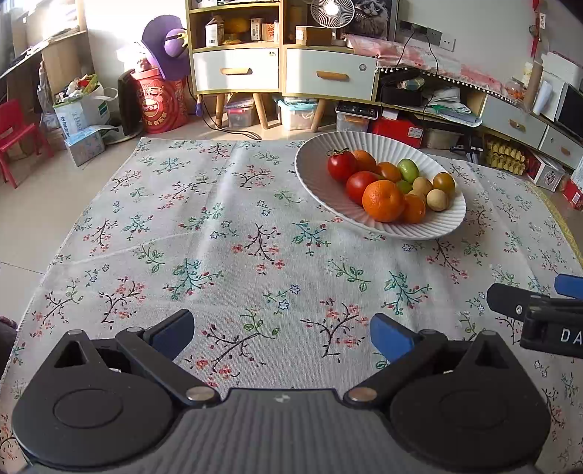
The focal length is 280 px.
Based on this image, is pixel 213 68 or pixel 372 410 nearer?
pixel 372 410

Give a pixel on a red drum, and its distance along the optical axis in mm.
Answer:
[161,101], 1063 mm

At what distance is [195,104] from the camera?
3.958 feet

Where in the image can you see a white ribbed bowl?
[320, 175]

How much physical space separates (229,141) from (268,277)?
0.895 ft

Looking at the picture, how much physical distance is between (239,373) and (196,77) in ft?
3.797

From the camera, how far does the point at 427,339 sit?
8.6 cm

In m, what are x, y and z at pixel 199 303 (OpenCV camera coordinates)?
(-0.078, 0.056, 0.221)

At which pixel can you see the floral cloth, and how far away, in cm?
(216,238), 26.8 cm

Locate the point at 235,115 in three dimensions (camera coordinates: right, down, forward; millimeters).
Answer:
(-250, -550, 1146)

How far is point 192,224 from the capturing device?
284mm

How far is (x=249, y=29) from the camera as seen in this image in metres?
0.930

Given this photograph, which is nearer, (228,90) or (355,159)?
(355,159)

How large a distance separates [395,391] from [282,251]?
21.0 cm

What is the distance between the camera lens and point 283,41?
0.875 m

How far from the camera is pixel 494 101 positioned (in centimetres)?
87.5

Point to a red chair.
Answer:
(11, 139)

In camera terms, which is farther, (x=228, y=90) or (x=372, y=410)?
(x=228, y=90)

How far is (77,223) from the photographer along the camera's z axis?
28.0 cm

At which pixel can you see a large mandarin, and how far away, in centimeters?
(383, 201), 24.4 centimeters

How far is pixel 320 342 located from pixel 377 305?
2.43 inches

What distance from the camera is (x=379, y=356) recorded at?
19.4 centimetres
